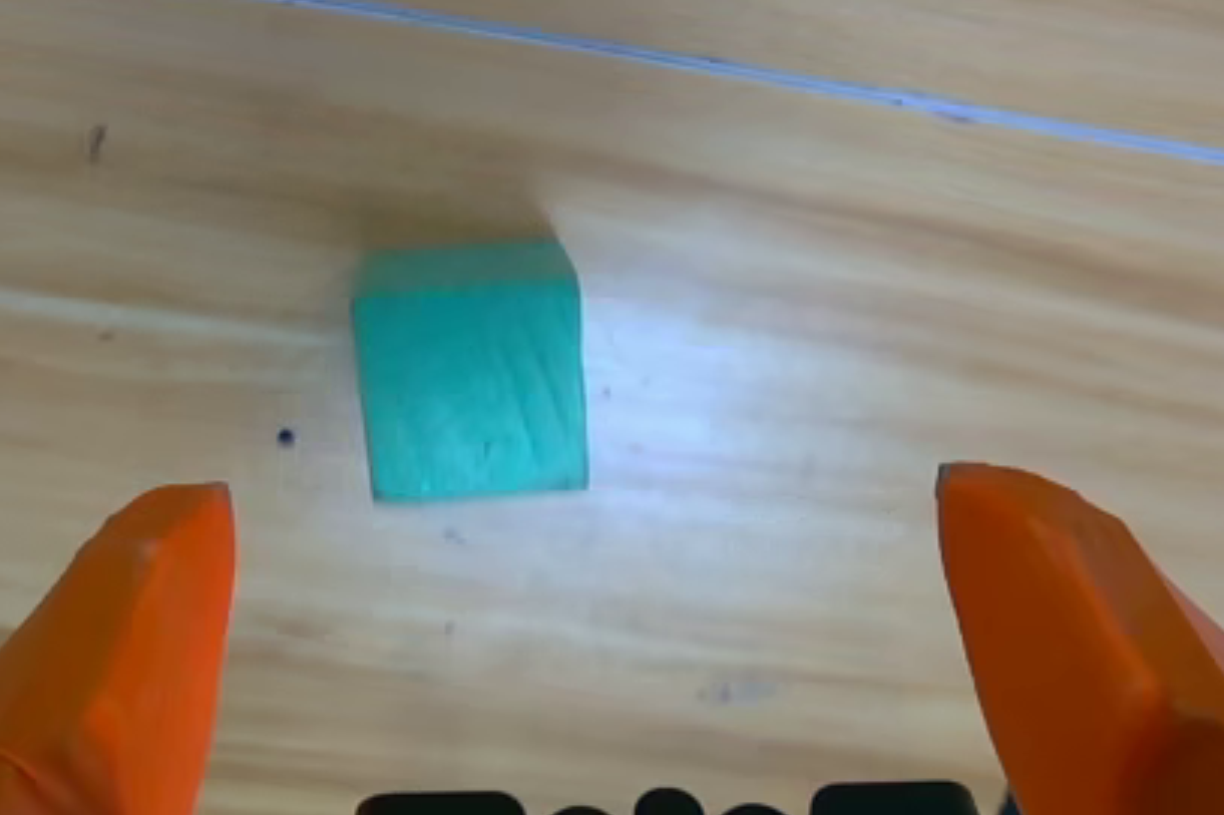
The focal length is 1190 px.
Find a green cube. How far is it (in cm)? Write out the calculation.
Location: (473, 368)
Edge pixels: (359, 381), (581, 361)
Size in pixels = √((581 − 359)² + (381 − 361)²) = 223 px
True size ≈ 3.9 cm
Depth = focal length × true size / size in pixels = 1190 × 3.9 / 223 = 20.8 cm
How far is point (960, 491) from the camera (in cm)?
13.2
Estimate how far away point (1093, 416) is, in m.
0.265
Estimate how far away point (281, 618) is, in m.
0.271
